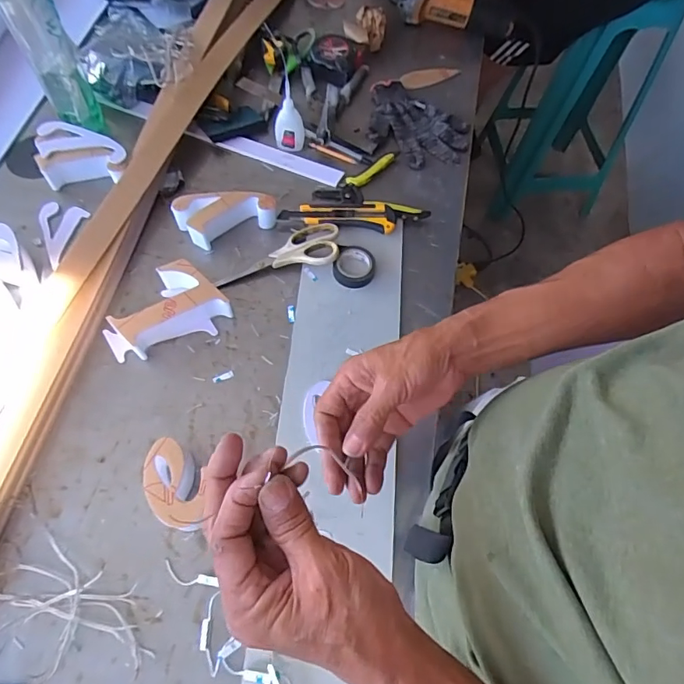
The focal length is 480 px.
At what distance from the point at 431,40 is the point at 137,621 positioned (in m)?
1.048

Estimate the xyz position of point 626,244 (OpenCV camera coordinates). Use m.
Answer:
(0.237, -0.081, 0.397)

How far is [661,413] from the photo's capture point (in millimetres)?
270

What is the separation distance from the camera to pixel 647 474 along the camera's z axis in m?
0.250

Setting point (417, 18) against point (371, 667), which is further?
point (417, 18)

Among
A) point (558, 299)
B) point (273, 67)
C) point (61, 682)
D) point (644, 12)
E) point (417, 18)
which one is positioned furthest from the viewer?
point (644, 12)

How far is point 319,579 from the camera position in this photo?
0.243m

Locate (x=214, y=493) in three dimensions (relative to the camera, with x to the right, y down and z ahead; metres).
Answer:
(-0.073, 0.087, 0.274)

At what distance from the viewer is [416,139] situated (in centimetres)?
78.3

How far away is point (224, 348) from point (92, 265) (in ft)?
0.676

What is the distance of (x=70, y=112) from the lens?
702mm

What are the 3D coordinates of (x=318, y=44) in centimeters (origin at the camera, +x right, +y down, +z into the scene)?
(-4.1, -50.9, 81.5)

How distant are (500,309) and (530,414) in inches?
3.76

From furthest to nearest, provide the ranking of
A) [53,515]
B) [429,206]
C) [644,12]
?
[644,12]
[429,206]
[53,515]

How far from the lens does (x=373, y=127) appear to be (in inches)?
30.76

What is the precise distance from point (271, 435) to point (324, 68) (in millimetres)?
641

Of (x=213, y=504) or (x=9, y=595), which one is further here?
(x=9, y=595)

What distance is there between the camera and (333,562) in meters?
0.250

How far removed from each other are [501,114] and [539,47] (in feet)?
1.707

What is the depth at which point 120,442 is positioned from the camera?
55.0 centimetres

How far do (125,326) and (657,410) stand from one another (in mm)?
528

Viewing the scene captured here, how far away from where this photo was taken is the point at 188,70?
0.747m

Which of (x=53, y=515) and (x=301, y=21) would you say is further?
(x=301, y=21)
